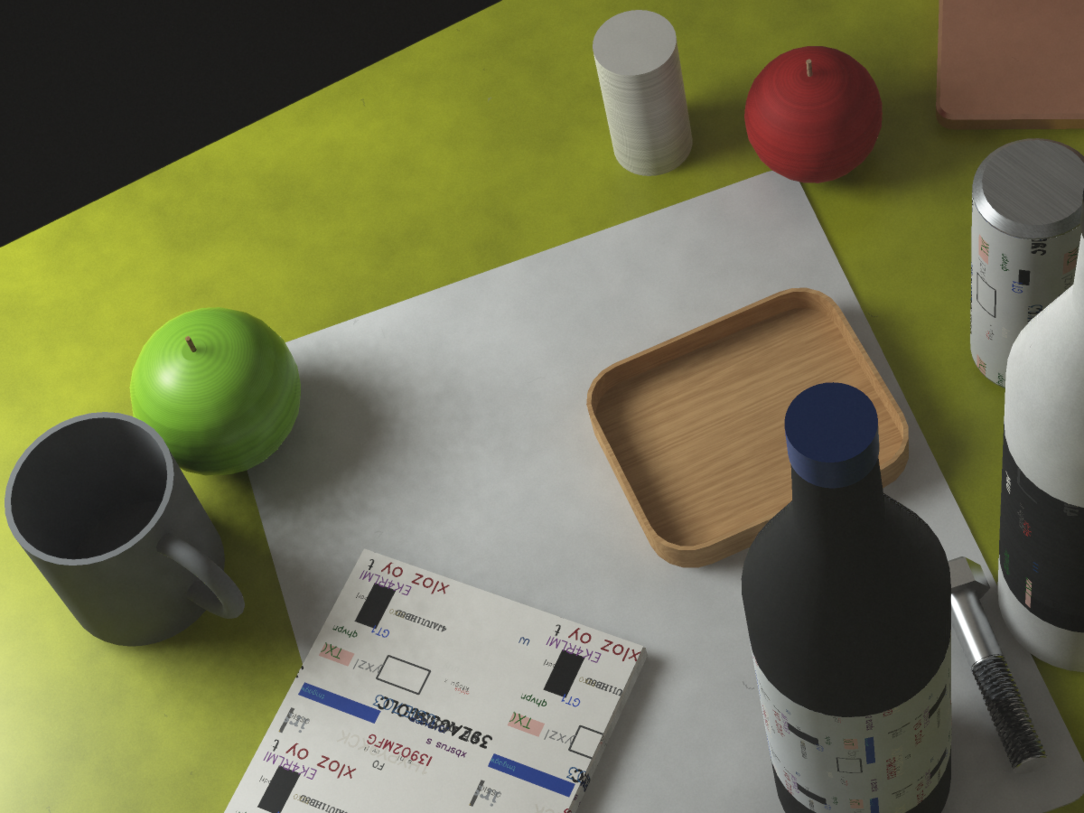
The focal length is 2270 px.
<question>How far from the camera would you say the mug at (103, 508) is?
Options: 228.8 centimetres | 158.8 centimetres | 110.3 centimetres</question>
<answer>110.3 centimetres</answer>
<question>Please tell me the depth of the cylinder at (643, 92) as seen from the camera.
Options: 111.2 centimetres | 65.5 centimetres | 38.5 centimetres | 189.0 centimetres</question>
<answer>111.2 centimetres</answer>
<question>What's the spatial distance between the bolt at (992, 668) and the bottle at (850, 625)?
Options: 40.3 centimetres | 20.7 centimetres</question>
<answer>20.7 centimetres</answer>
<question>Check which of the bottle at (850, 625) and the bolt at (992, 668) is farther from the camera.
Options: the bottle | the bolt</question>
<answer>the bolt</answer>
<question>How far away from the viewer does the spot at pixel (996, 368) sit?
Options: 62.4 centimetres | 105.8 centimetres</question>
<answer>105.8 centimetres</answer>
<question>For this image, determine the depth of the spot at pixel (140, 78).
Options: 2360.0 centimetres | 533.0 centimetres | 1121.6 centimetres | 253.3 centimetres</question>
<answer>253.3 centimetres</answer>
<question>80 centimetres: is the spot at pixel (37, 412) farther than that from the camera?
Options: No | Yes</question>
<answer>Yes</answer>
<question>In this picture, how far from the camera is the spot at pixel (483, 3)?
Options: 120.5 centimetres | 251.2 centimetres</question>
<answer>251.2 centimetres</answer>
